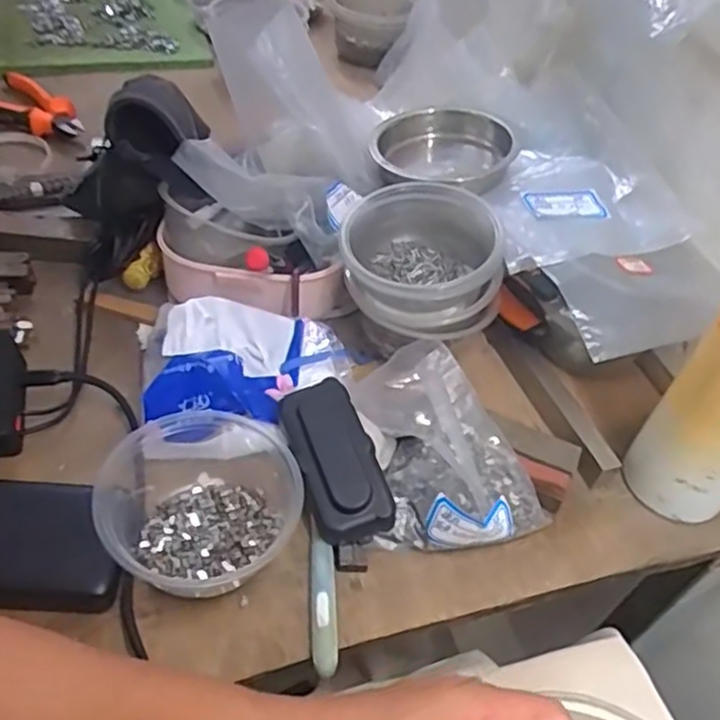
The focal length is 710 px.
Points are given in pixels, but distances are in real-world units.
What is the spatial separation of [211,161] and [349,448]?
247 mm

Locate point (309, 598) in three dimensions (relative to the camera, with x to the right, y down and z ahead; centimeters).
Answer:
(-3.0, 14.0, 41.7)

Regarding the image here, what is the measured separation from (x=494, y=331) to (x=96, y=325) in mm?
314

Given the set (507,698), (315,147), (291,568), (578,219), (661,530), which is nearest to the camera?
(507,698)

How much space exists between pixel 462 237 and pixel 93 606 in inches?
14.58

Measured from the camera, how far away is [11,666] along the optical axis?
0.290 metres

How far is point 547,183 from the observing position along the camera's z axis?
587mm

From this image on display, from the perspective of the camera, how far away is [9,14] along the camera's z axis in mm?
839

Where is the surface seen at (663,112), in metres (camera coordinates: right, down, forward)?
(0.231, -0.188, 0.555)

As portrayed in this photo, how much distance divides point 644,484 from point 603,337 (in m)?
0.112

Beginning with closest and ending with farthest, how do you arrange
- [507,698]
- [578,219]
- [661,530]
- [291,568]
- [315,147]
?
[507,698]
[291,568]
[661,530]
[578,219]
[315,147]

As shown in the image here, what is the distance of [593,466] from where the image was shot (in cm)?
50.6

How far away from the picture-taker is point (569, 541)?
0.480 m

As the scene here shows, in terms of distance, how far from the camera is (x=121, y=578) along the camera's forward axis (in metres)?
0.395

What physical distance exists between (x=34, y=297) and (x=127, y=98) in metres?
0.184

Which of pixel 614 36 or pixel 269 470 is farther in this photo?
pixel 614 36

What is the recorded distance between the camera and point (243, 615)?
1.354 ft

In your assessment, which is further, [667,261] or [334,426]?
[667,261]

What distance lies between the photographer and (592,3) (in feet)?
1.920

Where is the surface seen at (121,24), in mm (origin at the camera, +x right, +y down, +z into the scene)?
(-302, -425, 899)

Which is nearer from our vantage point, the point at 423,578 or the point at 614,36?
the point at 423,578

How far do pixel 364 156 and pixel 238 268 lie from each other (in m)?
0.184

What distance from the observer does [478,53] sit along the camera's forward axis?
638 millimetres
